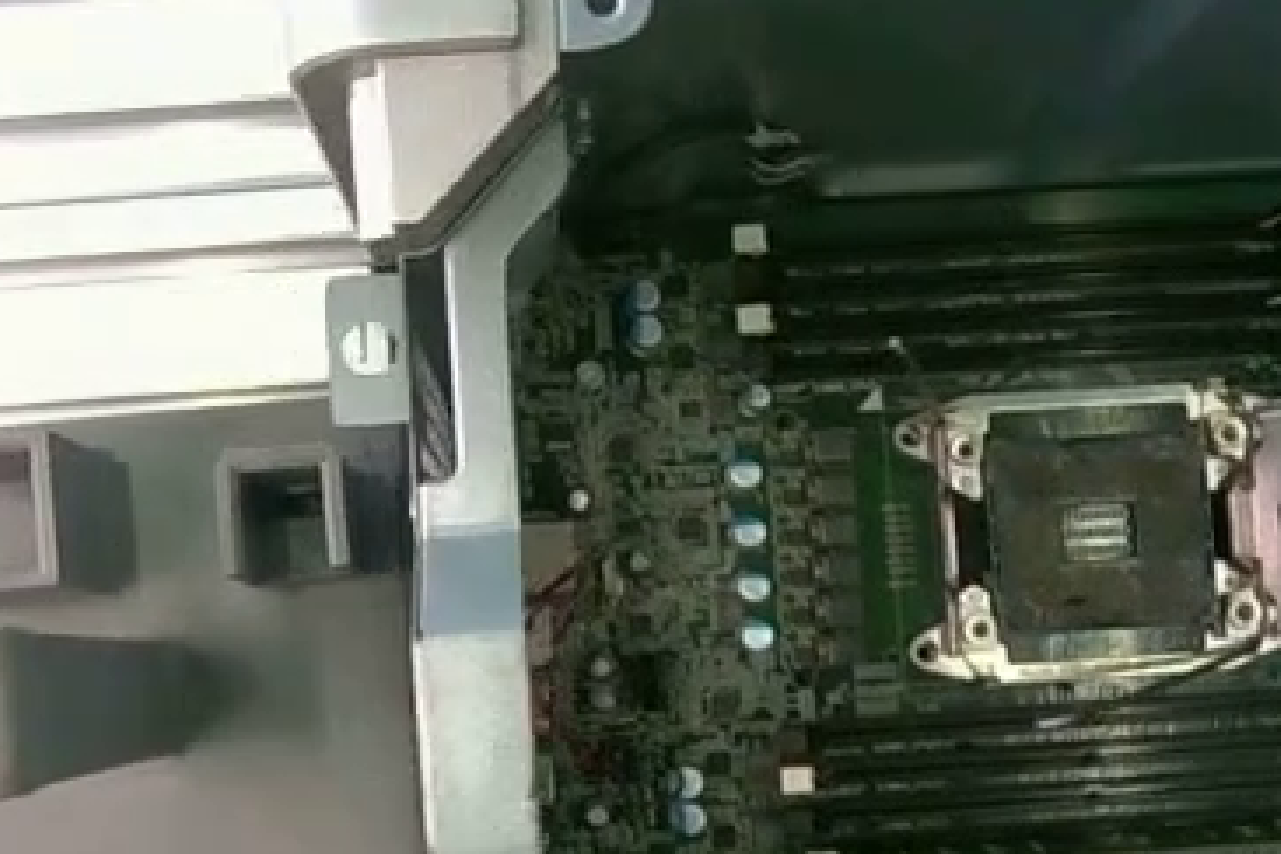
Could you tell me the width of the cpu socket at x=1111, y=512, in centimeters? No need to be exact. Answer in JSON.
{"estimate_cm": 8}
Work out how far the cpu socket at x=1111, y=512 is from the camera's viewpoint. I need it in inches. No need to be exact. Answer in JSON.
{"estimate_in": 14}
